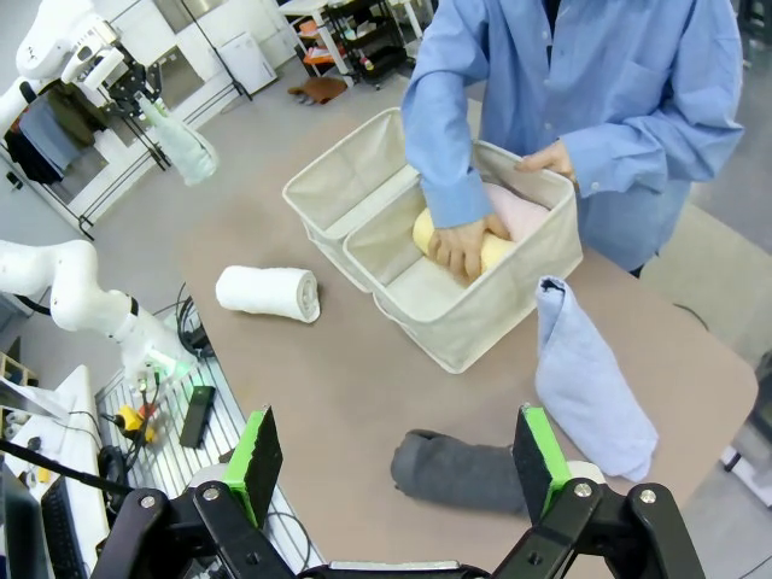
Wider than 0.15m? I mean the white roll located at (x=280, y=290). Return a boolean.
False
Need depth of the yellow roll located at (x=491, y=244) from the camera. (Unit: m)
Approximately 0.608m.
